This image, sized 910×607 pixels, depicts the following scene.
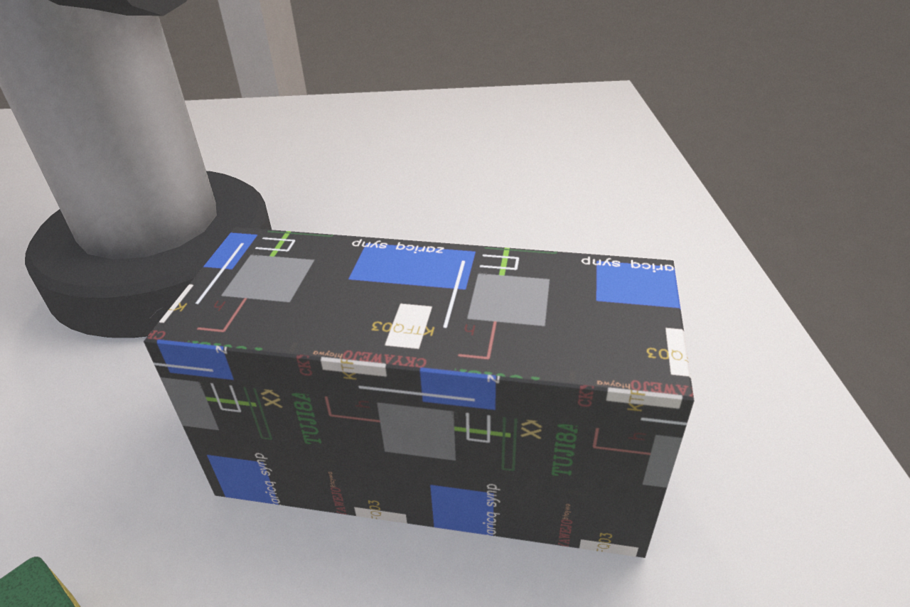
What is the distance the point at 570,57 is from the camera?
275.6cm

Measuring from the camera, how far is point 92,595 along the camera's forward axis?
0.23m

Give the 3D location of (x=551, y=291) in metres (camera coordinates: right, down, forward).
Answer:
(0.033, -0.004, 0.220)

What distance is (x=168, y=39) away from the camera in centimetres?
312.1

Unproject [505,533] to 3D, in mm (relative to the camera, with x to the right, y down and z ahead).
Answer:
(19, 87, 242)

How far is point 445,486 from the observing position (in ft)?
0.75

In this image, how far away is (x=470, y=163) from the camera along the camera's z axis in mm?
483

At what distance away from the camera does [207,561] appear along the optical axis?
0.24m

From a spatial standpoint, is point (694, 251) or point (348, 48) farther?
point (348, 48)

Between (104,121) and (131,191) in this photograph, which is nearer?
(104,121)

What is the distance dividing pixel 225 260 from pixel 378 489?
103 mm

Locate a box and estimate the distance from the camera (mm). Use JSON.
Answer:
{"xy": [434, 383], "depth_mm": 196}

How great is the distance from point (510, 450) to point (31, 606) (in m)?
0.16

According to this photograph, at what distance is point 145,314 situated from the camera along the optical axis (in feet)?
1.07

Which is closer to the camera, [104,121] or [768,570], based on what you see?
[768,570]

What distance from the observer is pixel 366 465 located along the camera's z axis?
0.23 m

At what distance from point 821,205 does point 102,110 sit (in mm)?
1913

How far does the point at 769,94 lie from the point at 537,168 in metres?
2.32
